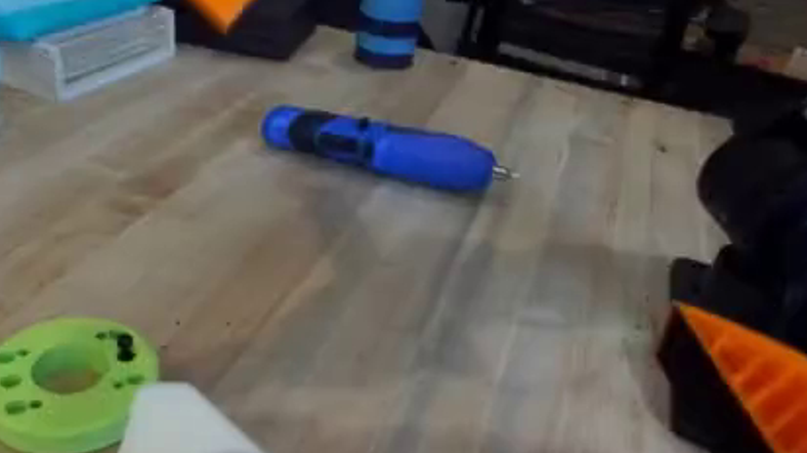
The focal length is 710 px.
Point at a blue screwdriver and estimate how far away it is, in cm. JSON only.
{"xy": [438, 159], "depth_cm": 60.1}
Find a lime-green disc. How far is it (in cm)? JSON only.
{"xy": [65, 373], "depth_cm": 39.1}
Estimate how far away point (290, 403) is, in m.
0.40
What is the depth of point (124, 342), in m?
0.39
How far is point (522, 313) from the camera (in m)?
0.49
